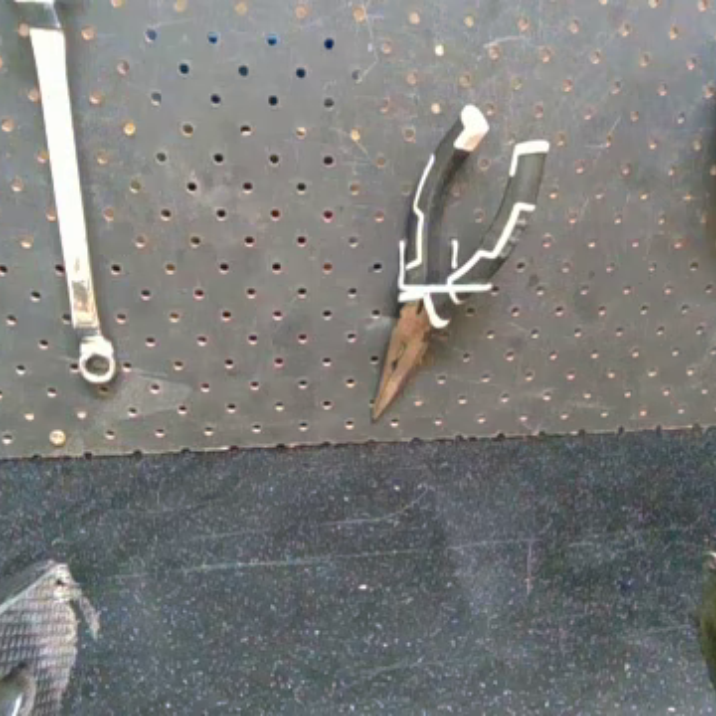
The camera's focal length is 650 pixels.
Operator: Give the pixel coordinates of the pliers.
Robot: (444,259)
